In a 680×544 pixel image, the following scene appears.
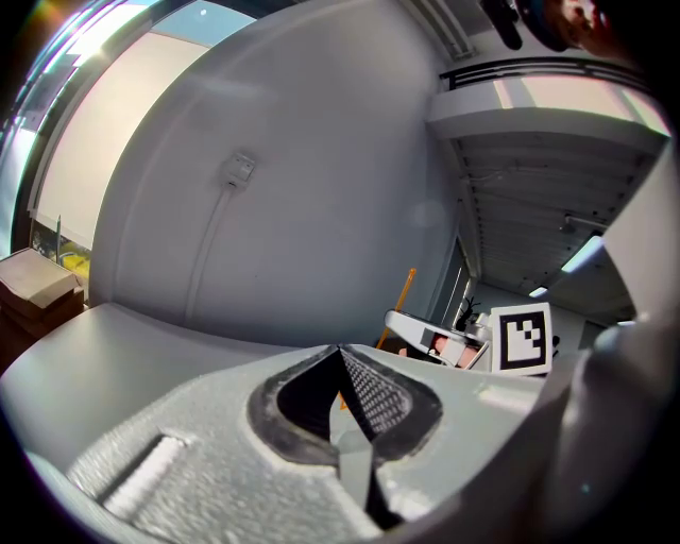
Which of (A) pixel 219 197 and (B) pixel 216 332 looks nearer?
(A) pixel 219 197

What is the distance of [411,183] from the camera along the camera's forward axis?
2.992 ft

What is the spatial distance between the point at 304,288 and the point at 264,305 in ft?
0.558

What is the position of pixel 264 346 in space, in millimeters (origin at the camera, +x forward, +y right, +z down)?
(480, -256, 257)

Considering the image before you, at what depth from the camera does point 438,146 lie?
3.452ft

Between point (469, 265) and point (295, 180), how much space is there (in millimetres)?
4329

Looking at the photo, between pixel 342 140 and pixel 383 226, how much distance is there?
465mm

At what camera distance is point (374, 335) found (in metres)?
1.034

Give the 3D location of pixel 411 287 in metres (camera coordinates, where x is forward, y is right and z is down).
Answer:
(1.209, 0.567, 0.134)

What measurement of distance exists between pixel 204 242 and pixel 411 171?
1143 millimetres

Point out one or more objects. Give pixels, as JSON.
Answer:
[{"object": "stick", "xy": [403, 295]}]

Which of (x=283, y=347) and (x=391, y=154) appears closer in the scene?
(x=283, y=347)

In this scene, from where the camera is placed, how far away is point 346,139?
1.906ft

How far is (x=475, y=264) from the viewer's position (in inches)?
124.63

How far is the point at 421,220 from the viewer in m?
1.078

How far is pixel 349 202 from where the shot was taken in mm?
670

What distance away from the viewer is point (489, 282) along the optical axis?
12.838 ft

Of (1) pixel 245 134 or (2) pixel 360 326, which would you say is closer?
(1) pixel 245 134
